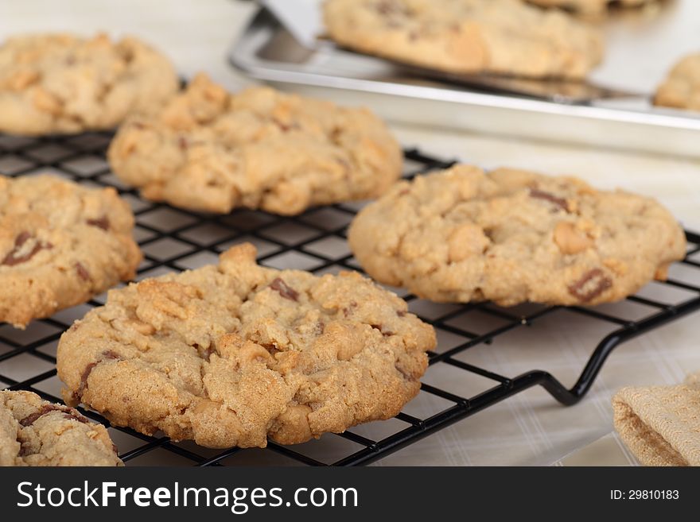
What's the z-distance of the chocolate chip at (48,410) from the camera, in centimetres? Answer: 32.9 cm
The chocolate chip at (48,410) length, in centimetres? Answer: 1.3 cm
